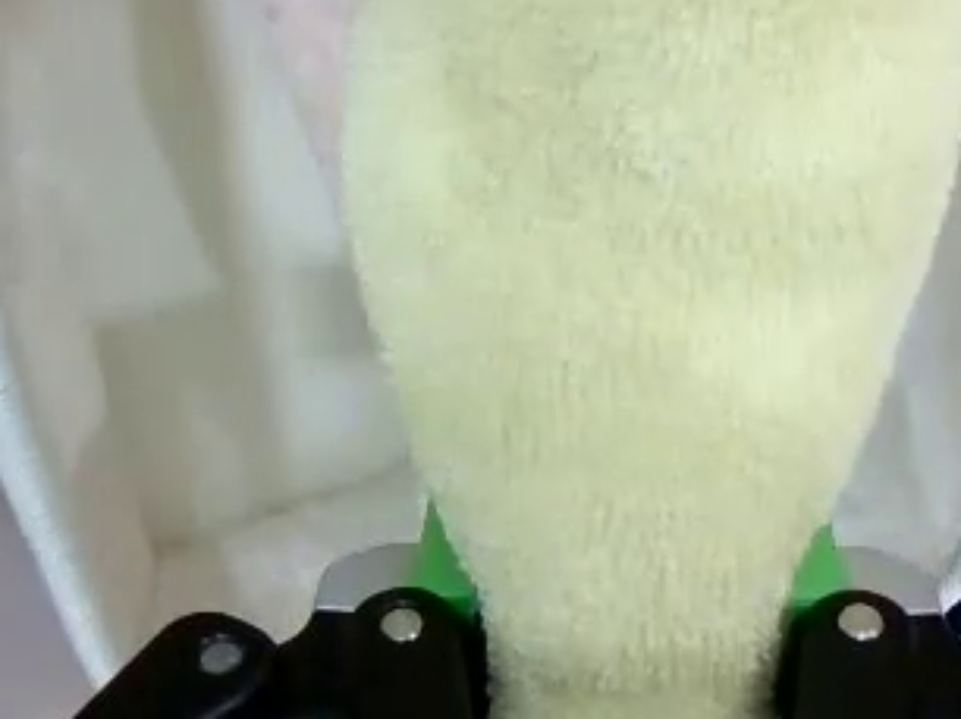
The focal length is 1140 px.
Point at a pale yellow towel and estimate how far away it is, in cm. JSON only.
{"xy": [676, 124], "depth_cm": 10.5}
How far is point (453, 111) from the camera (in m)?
0.109
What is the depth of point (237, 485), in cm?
30.4
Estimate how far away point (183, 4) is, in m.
0.256
